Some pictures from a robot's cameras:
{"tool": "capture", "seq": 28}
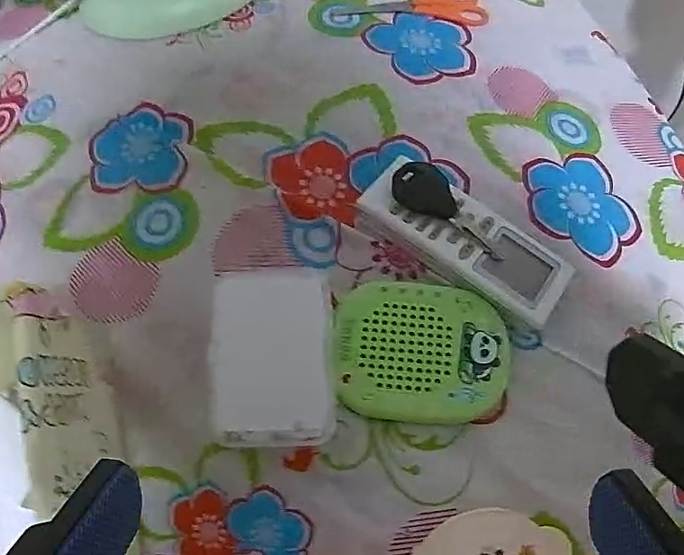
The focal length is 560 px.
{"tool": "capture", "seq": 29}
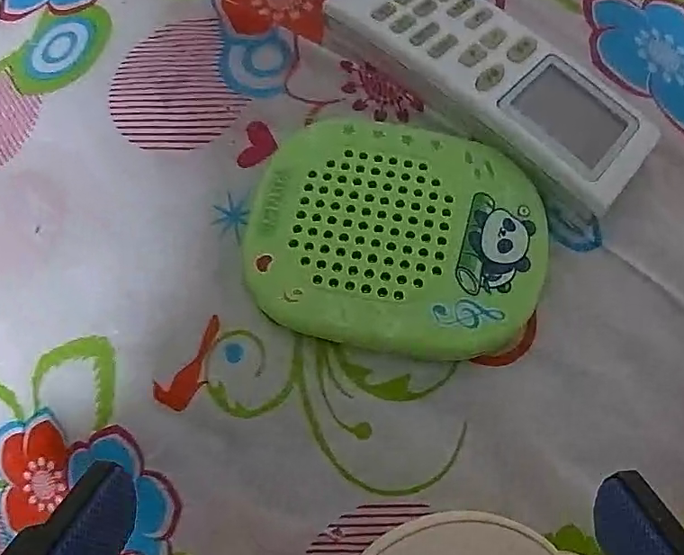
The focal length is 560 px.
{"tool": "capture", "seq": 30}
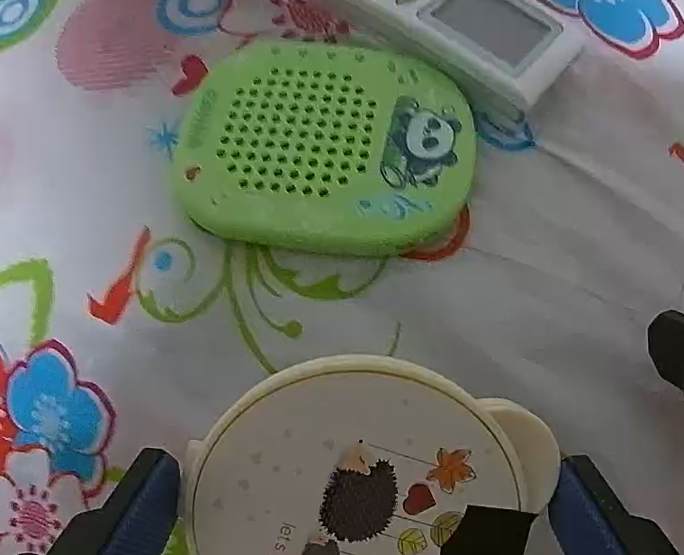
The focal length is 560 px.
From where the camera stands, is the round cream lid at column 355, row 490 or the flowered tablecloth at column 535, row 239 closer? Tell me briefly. The round cream lid is nearer.
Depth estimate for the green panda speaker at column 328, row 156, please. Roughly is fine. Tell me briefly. Close to 6 inches.
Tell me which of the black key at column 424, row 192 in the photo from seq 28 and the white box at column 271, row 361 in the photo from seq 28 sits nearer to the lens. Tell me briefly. Closer: the white box
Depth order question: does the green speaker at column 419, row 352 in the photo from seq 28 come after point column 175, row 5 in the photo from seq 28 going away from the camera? No.
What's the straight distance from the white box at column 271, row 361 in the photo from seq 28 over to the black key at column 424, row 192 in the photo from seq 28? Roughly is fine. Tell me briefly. I'd say 5 inches.
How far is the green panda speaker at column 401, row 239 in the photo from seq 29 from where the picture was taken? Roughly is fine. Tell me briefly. 6 inches, roughly.
